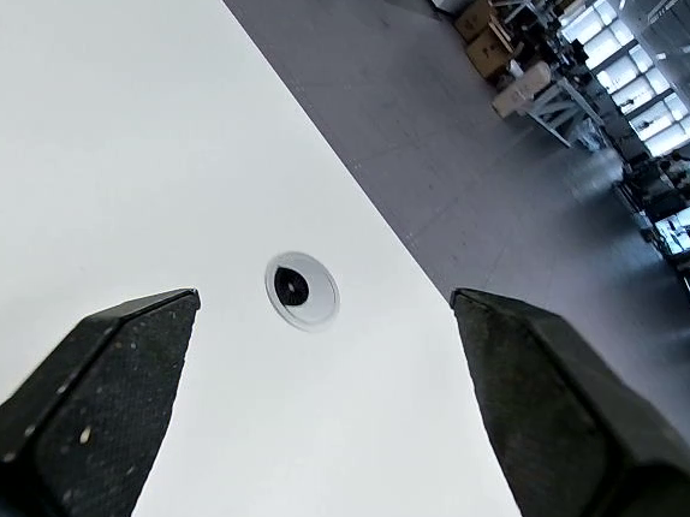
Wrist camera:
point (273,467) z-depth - 16.9 centimetres
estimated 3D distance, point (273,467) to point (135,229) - 13.7 centimetres
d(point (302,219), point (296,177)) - 3.9 centimetres
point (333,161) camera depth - 31.7 centimetres
